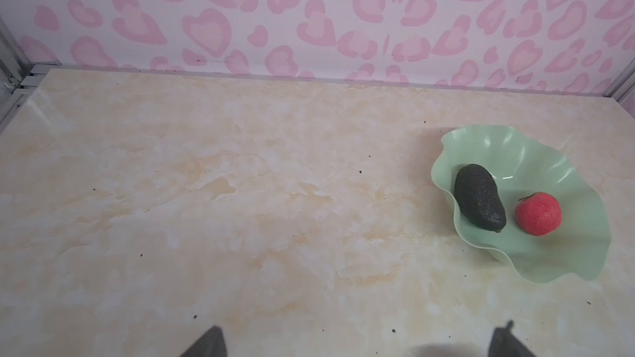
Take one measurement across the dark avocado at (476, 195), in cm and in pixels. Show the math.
Physical size ≈ 8.5 cm
Opposite edges: (466, 165), (489, 230)
Apparent size = √((489 - 466)² + (230 - 165)²) = 69 px
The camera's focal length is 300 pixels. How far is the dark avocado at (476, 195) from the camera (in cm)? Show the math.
Depth = focal length · physical size / apparent size = 300 · 8.5 / 69 = 37.0 cm
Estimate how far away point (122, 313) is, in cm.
27.8
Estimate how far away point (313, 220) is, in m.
0.371
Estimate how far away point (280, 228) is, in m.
0.357
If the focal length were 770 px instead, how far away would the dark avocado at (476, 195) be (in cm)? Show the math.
Depth = focal length · physical size / apparent size = 770 · 8.5 / 69 = 94.9 cm
